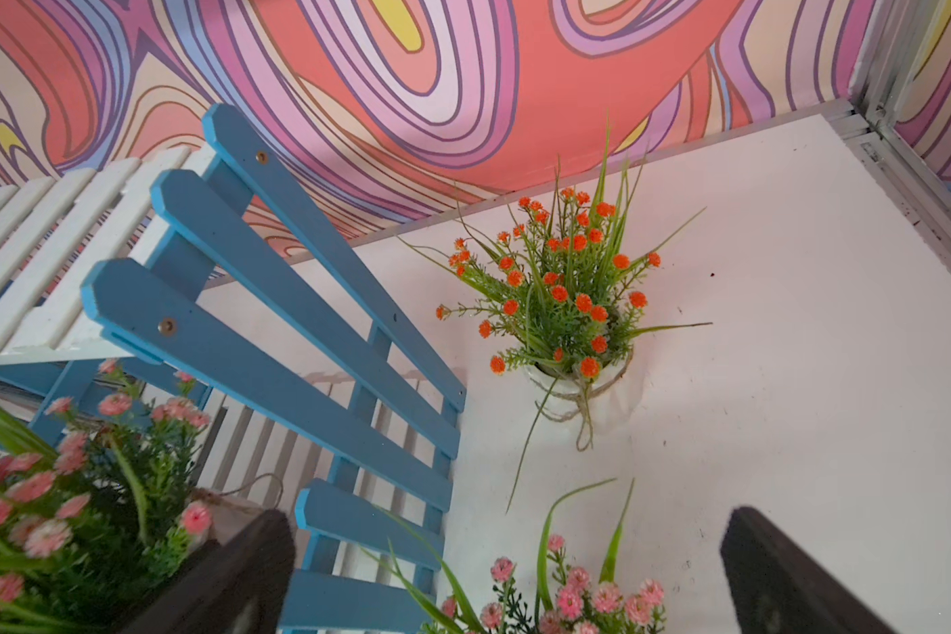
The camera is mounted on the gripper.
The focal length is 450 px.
(1) Which direction and how far sideways to align the fingertips with the pink plant located at (53,535) in millimeters? Roughly is fine.
Solution: Left by 187mm.
(2) Up or down, and how much, to bring the fingers in line with the pink plant located at (53,535) in the wrist camera picture in millimeters? Roughly is fine.
Solution: Down by 83mm.
